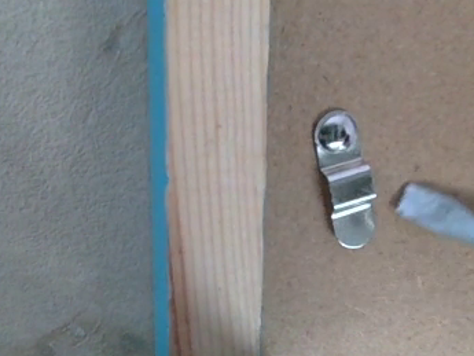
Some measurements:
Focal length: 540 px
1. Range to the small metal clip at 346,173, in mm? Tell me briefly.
The distance between the lens and the small metal clip at 346,173 is 90 mm.
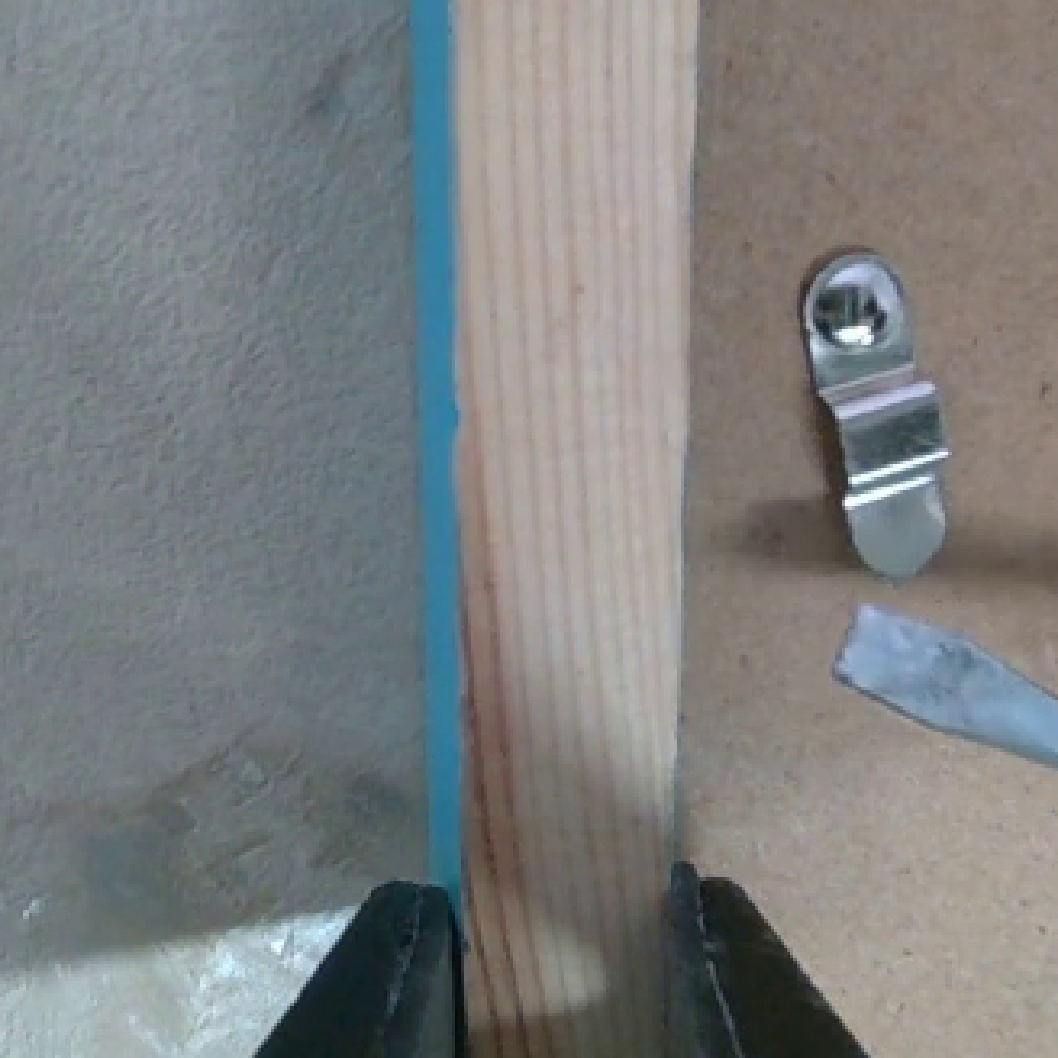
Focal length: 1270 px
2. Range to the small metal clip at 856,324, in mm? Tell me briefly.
The distance between the lens and the small metal clip at 856,324 is 88 mm.
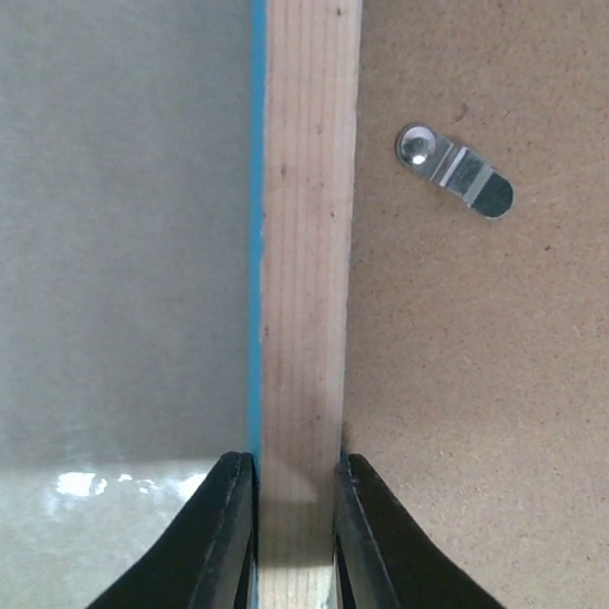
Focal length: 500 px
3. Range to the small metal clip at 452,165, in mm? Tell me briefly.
The distance between the lens and the small metal clip at 452,165 is 91 mm.
